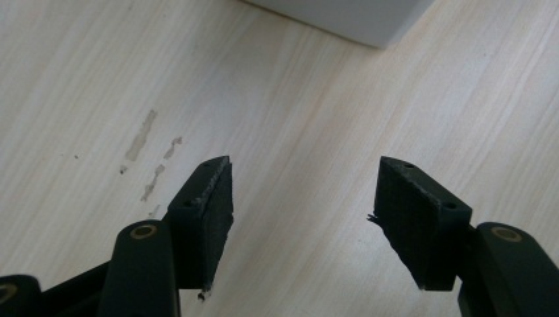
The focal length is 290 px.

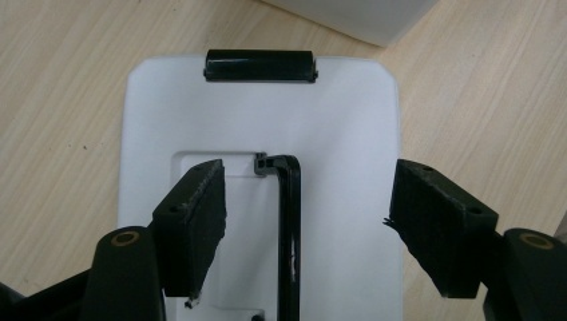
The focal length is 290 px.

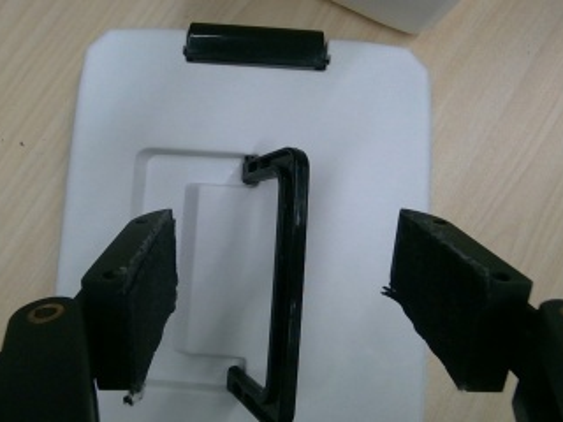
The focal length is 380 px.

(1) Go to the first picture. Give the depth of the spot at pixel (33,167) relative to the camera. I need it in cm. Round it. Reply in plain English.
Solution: 21 cm, roughly.
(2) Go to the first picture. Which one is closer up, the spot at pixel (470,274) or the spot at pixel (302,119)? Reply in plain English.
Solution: The spot at pixel (470,274) is closer to the camera.
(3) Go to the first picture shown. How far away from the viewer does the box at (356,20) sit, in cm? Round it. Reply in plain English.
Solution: That's 17 cm.
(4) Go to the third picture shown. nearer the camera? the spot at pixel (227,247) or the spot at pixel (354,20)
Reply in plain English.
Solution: The spot at pixel (227,247) sits closer.
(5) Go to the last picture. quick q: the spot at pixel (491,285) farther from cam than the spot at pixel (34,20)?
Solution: no
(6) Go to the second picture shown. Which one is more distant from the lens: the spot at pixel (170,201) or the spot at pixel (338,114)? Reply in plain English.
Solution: The spot at pixel (338,114) is deeper.
